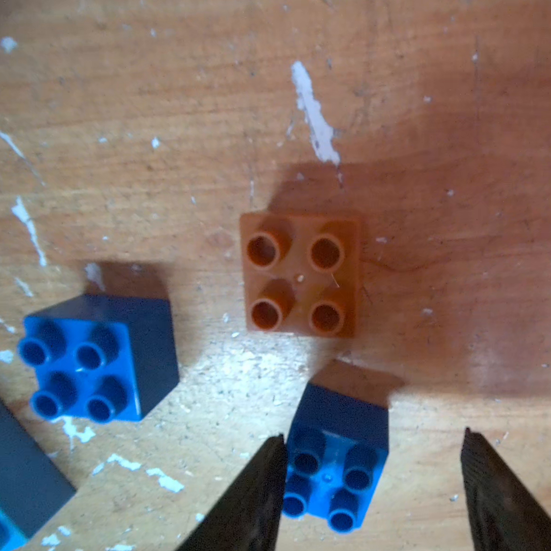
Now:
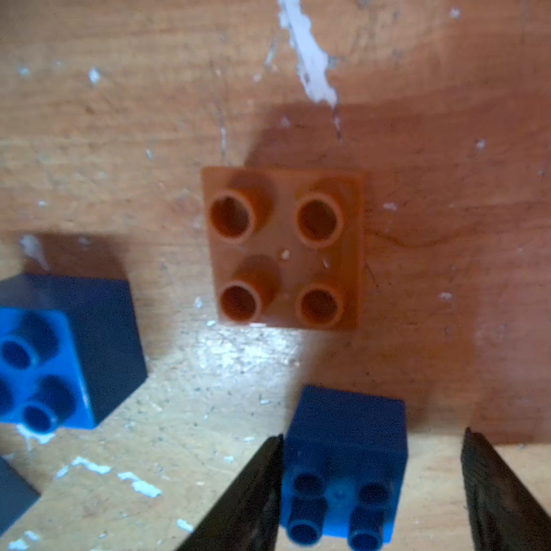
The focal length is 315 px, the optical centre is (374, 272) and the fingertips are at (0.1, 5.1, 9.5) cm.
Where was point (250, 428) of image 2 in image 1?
[265, 427]
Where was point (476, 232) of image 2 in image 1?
[450, 260]
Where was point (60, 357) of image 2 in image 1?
[119, 360]
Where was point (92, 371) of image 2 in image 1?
[140, 373]
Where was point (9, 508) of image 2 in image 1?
[50, 501]
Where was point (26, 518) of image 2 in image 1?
[61, 513]
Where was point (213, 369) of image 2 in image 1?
[235, 374]
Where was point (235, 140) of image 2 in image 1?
[261, 190]
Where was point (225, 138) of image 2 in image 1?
[253, 188]
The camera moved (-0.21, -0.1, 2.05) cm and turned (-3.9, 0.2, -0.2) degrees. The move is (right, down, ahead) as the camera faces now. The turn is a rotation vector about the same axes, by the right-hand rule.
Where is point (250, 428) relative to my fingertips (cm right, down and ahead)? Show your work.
Match in image 1: (265, 427)
Lens distortion: small
Corrected for the turn = (265, 427) rotated by (3.9, -0.2, 0.2) degrees = (267, 401)
Parallax in y = 401 - 428 = -27 px
Pixels from centre = 401 - 272 = 129 px
Depth = (focal length * move down - pixels from centre * move ahead) / parallax = (315 * (-0.1) - 129 * 2.05) / (-27) = (-31.5 - 264.45) / (-27) = -295.95 / (-27) = 11.0 cm
Right of the camera: about -4.3 cm
Down from the camera: about 5.1 cm
Offset = (right, down, depth) - fingertips = (-4.3, 5.1, 11.0) - (0.1, 5.1, 9.5) = (-4.4, 0.0, 1.5) cm
Would the fingertips close on that exact spot? maybe
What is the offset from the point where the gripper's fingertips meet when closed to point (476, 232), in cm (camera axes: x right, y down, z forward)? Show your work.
Match in image 1: (450, 260)
Lens distortion: small
Corrected for the turn = (450, 260) rotated by (3.9, -0.2, 0.2) degrees = (449, 239)
Parallax in x = 449 - 476 = -27 px
Pixels from centre = 449 - 374 = 75 px
Depth = (focal length * move right - pixels from centre * move ahead) / parallax = (315 * (-0.21) - 75 * 2.05) / (-27) = (-66.15 - 153.75) / (-27) = -219.9 / (-27) = 8.1 cm
Right of the camera = (x - centre x) * depth / focal length = (476 - 374) * 8.1 / 315 = 2.6 cm
Down from the camera = (y - centre y) * depth / focal length = (232 - 272) * 8.1 / 315 = -1.0 cm
Offset = (right, down, depth) - fingertips = (2.6, -1.0, 8.1) - (0.1, 5.1, 9.5) = (2.5, -6.1, -1.4) cm
Would the fingertips close on that exact spot? no
